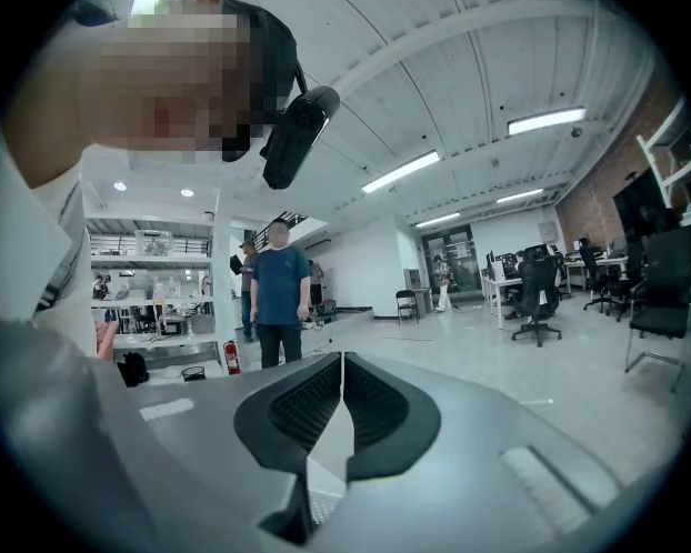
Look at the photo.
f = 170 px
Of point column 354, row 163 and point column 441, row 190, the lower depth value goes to point column 354, row 163.
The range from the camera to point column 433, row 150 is 1.67 meters.
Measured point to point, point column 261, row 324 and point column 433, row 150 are 2.77 meters apart.
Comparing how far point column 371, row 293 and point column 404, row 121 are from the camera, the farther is point column 371, row 293.
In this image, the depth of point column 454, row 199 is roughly 3.74 meters.
